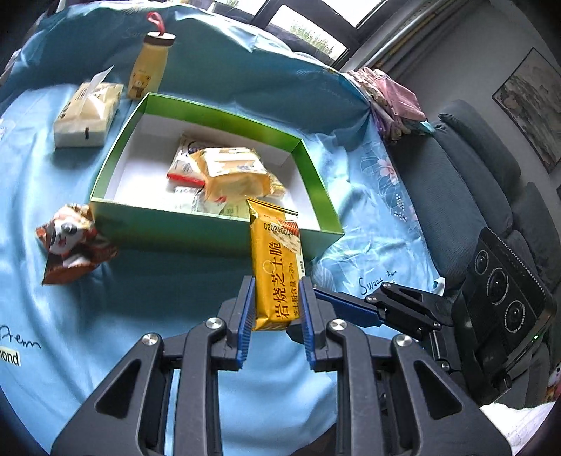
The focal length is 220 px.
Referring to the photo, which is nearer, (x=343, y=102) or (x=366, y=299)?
(x=366, y=299)

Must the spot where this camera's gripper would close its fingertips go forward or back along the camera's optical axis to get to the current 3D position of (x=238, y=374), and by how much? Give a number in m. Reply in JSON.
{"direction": "forward", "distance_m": 0.036}

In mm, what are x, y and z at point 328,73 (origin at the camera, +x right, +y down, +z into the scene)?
(146, -492, 533)

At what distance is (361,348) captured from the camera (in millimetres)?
63

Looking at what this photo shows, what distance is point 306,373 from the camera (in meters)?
0.20

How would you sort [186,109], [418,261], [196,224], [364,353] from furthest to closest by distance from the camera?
[418,261]
[186,109]
[196,224]
[364,353]

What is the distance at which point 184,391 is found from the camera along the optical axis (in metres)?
0.04

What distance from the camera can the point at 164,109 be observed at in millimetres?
241

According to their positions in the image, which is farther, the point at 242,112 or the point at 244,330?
the point at 242,112

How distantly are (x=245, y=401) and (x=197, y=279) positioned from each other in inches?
5.18

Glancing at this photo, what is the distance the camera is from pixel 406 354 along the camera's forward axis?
0.06 m

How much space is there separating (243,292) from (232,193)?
13.8 centimetres

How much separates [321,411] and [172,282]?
21.0 cm

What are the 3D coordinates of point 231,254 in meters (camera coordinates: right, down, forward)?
(-0.056, 0.027, 0.234)

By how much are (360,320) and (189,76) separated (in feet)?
1.79

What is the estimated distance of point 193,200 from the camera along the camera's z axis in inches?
7.80

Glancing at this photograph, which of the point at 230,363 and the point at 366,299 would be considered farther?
the point at 366,299

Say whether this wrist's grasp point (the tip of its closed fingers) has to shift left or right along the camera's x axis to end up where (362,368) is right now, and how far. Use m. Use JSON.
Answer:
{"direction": "right", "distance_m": 0.025}

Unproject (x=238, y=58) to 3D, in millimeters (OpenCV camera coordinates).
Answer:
(-107, -419, 396)

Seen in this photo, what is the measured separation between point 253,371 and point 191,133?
32.9cm

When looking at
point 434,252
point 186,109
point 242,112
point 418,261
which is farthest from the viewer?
point 434,252

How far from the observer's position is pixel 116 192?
0.632 feet

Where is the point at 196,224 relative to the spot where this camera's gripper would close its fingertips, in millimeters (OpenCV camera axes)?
(-72, -39, 41)

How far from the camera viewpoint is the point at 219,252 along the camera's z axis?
0.22 meters

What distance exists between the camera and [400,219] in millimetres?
646

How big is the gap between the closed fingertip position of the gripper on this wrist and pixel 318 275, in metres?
0.17

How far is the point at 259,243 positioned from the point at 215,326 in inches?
2.44
